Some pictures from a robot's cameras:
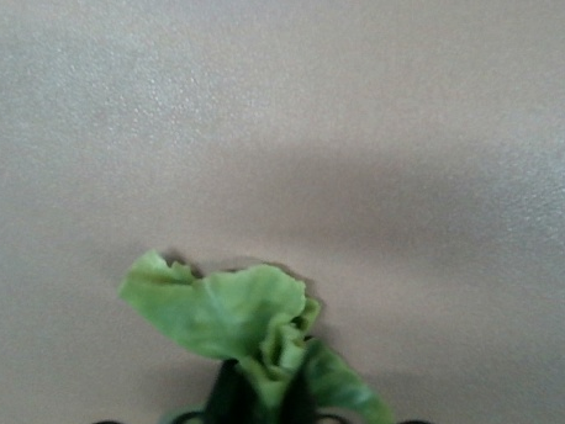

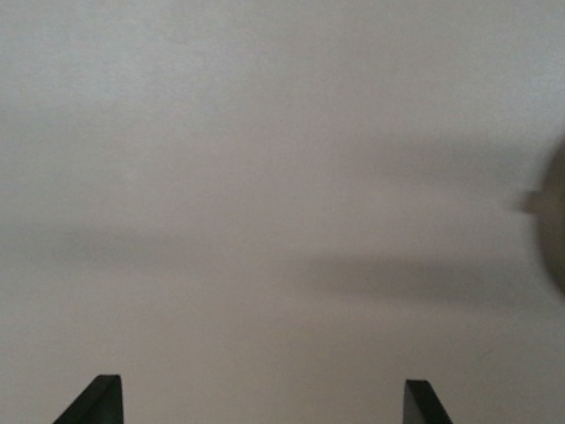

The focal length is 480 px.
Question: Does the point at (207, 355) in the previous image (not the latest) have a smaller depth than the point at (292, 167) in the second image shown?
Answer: yes

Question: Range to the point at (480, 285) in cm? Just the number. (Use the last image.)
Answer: 36.5

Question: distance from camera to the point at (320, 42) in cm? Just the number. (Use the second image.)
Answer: 33.4

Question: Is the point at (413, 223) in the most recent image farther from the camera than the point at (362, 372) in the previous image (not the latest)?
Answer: yes

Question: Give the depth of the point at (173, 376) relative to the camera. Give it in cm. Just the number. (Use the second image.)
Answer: 40.0

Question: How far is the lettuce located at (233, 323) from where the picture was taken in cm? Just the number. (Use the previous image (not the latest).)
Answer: 14.4

